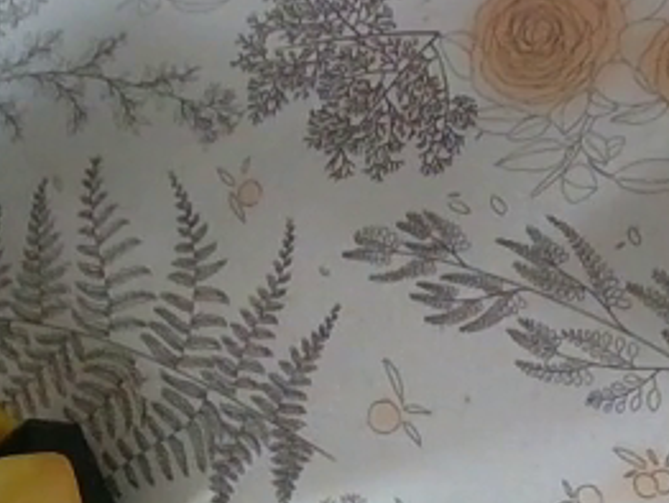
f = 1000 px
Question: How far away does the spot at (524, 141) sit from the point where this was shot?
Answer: Its depth is about 0.246 meters.

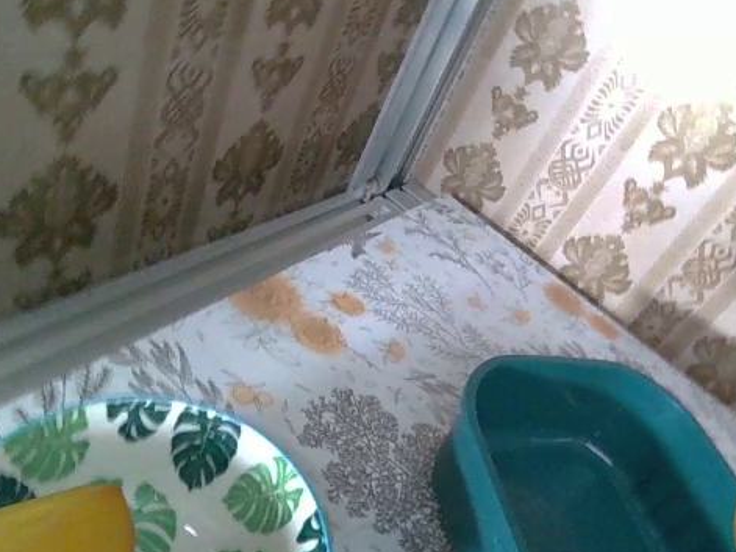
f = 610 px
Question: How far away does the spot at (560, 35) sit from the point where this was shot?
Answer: Its depth is about 0.484 meters.

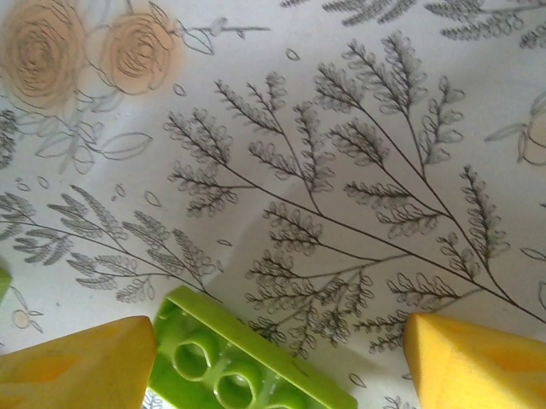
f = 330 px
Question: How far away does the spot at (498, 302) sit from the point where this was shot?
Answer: Its depth is about 0.088 meters.

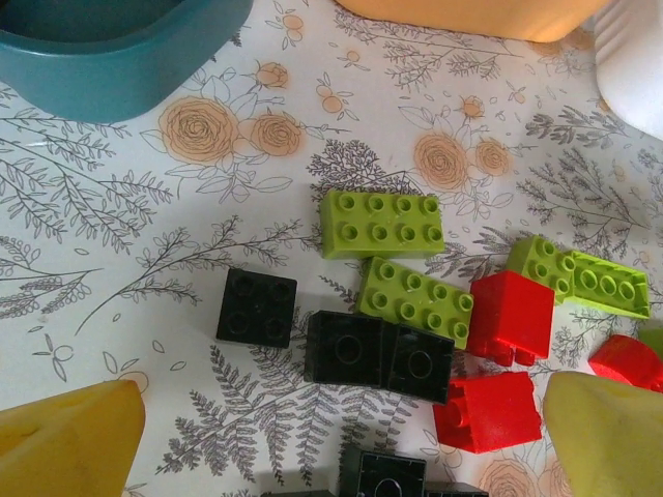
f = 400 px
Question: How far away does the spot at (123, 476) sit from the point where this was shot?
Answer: Its depth is about 0.086 meters.

